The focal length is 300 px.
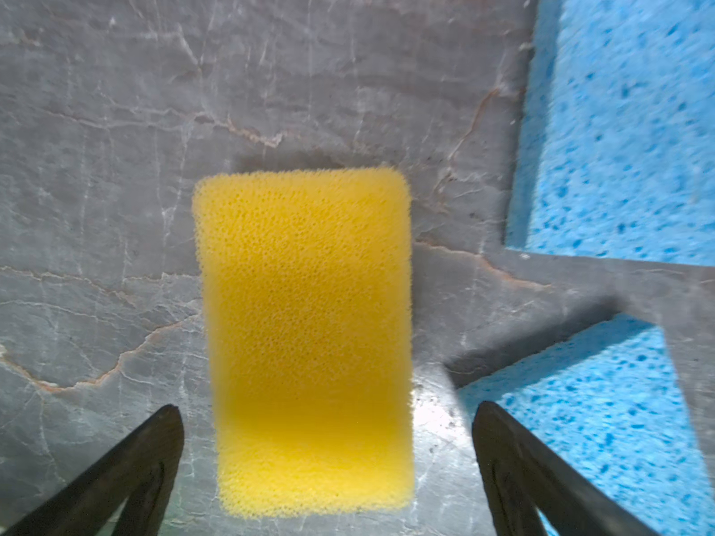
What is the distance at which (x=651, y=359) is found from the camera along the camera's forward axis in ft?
0.409

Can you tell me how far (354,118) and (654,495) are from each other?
0.595 feet

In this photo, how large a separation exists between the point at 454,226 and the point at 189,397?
0.131 metres

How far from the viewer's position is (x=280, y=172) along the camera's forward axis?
11.6cm

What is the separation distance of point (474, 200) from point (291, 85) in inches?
3.33

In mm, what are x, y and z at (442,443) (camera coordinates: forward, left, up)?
(139, -37, -72)

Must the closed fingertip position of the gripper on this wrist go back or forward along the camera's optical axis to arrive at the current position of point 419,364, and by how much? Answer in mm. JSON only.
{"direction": "forward", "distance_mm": 38}

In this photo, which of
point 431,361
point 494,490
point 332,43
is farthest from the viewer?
point 431,361

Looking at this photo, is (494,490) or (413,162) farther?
(413,162)

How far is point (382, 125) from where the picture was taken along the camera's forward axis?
0.387 ft

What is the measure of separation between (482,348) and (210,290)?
0.382ft

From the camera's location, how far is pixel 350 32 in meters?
0.112

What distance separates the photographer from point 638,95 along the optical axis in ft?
0.368

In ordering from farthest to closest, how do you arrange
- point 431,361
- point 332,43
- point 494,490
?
point 431,361
point 332,43
point 494,490

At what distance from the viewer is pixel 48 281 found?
0.370ft

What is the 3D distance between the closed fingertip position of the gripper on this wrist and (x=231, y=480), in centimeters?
7.0

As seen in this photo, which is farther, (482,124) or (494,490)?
(482,124)

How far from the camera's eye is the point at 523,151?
0.121 m

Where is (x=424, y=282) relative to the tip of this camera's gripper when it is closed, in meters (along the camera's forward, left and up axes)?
(0.033, -0.038, 0.041)

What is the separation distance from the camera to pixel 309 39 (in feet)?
0.364

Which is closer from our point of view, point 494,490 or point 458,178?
point 494,490

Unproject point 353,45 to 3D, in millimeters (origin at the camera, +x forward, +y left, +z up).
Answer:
(113, 2, 81)

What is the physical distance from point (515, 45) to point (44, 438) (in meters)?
0.249

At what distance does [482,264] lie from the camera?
13.0cm

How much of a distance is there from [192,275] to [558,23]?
0.525ft

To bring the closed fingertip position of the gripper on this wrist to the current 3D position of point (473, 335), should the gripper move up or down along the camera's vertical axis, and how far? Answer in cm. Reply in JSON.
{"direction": "up", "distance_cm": 2.0}

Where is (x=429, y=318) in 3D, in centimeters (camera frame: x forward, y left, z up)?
(13.1, -3.0, -2.0)
